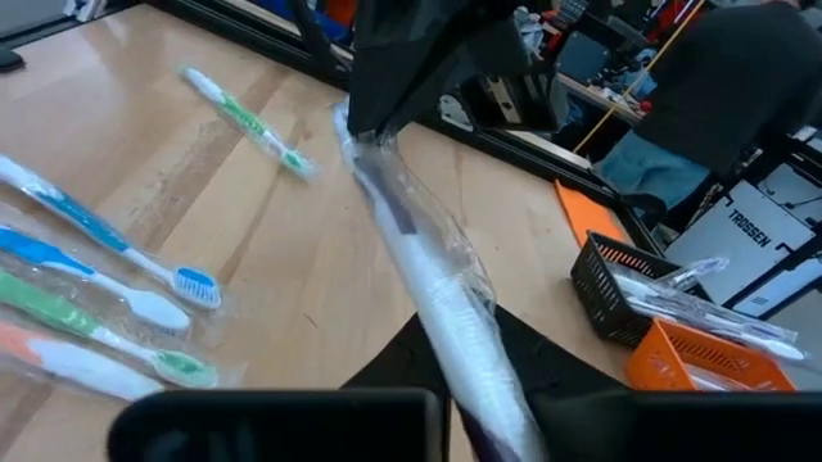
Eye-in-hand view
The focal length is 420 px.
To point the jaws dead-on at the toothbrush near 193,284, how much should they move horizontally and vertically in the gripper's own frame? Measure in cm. The in-plane displacement from the gripper axis to the toothbrush near 193,284 amounts to 13.9 cm left and 5.7 cm down.
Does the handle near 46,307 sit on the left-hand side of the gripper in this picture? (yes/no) yes
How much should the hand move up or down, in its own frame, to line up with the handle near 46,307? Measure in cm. The up/down offset of the handle near 46,307 from the tool axis, in the end effector's frame, is 4.8 cm down.
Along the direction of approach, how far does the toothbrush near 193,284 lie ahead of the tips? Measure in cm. Along the tool axis, the toothbrush near 193,284 sits beyond the tool tip by 11.9 cm.
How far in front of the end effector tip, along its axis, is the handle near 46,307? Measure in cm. Moving straight along its axis, the tool tip reaches the level of the handle near 46,307 after 7.7 cm.
